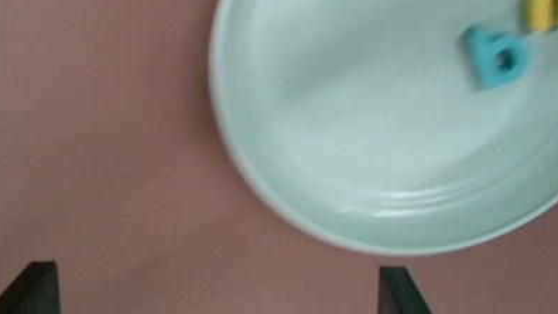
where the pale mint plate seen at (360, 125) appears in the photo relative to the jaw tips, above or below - above
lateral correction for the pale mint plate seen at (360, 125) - right
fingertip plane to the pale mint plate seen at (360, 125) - 11 centimetres
